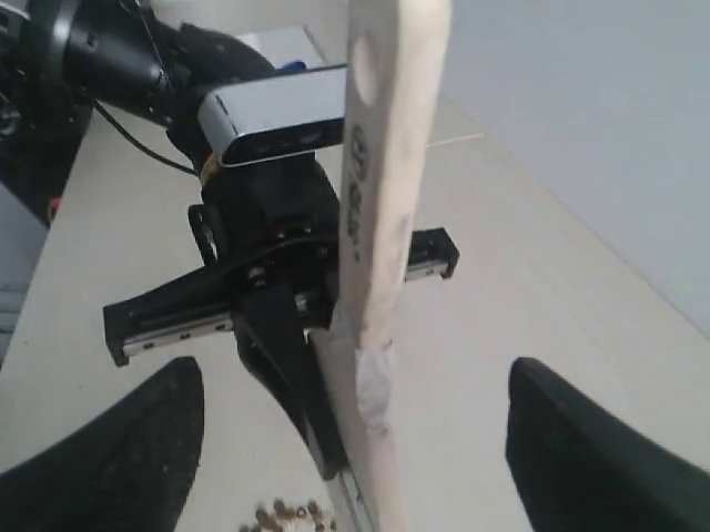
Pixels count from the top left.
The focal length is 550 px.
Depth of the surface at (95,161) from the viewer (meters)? 0.970 m or so.
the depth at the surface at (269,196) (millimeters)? The surface at (269,196) sits about 217 mm away.
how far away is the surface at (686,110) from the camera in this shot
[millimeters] Around 508 mm.
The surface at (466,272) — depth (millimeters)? 645 mm, roughly.
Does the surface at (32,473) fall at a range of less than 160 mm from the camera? Yep.
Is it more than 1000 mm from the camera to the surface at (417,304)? Nope.
